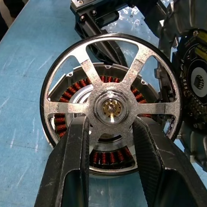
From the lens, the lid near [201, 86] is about 97 mm away.
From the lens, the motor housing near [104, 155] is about 106 mm away.
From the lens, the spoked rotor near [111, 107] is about 96 mm away.
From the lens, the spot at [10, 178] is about 137 mm away.
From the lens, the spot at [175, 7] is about 100 mm away.
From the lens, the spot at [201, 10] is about 85 mm away.
